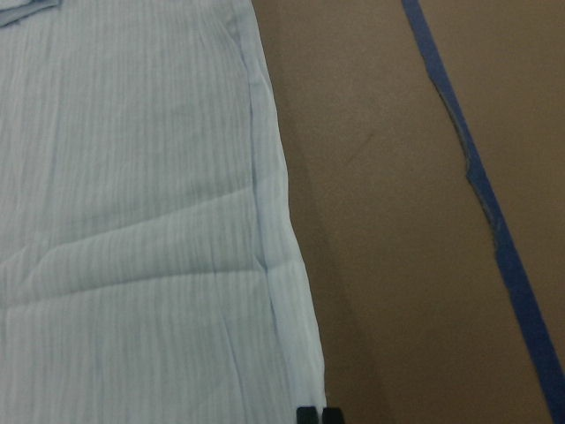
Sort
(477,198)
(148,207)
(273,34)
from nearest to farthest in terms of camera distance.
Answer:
(477,198) → (148,207) → (273,34)

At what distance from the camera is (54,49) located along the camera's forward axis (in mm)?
272

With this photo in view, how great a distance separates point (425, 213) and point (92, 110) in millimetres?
199

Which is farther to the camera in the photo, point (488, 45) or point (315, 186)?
point (488, 45)

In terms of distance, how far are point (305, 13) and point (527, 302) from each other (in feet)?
0.670

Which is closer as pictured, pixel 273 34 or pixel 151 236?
pixel 151 236

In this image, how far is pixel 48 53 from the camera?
0.271 m

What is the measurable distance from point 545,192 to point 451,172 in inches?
1.64

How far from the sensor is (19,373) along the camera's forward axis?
0.603ft

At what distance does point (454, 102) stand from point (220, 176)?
0.423ft

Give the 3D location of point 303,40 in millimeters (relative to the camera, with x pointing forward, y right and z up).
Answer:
(247, 12, 103)

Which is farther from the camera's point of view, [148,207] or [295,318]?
[148,207]

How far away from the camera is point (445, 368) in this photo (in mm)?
163

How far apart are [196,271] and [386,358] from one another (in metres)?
0.093

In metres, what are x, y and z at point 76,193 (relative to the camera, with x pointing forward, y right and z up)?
(0.221, -0.112, 0.010)

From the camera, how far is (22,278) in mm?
202

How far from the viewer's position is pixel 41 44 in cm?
27.5

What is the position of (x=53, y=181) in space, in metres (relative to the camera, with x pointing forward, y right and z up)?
(0.226, -0.128, 0.016)

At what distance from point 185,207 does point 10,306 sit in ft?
0.318

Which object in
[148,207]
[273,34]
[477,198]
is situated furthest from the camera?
[273,34]

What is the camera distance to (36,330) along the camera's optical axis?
191 millimetres

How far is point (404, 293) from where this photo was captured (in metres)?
0.177

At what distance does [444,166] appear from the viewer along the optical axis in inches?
7.88
